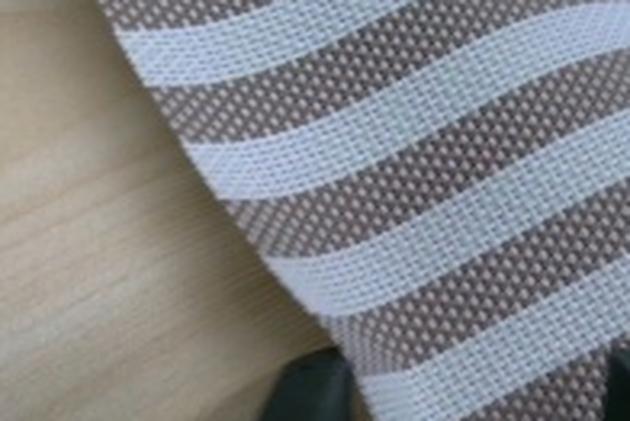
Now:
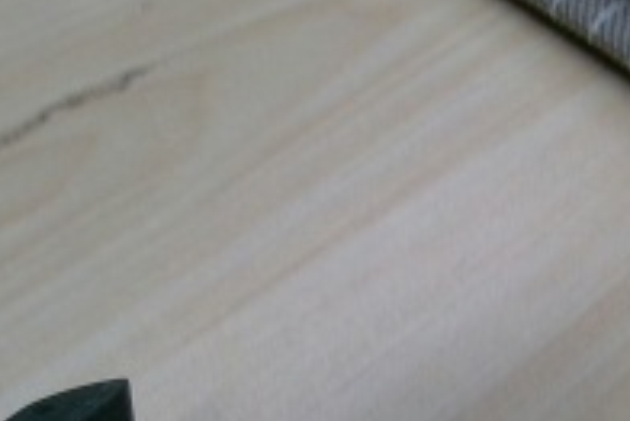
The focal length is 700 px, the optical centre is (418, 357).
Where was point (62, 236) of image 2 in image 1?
out of view
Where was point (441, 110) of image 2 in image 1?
[196, 243]
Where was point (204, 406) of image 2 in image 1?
out of view
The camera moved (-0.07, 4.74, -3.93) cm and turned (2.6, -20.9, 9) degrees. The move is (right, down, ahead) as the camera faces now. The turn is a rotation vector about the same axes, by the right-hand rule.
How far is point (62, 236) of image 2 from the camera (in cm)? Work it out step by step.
In image 1: out of view, so can't triangulate
Depth: about 14.8 cm
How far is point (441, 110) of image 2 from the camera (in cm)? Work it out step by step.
In image 1: (196, 243)
Lens distortion: small
Corrected for the turn = (196, 243) rotated by (-2.6, 20.9, -9) degrees = (446, 295)
Disparity in y = 295 - 110 = 185 px
Pixels from centre = 295 - 357 = -62 px
Depth = (focal length * move down - pixels from centre * move ahead) / disparity = (700 * 4.74 - (-62) * (-3.93)) / 185 = (3318 - 243.66) / 185 = 3074.34 / 185 = 16.6 cm
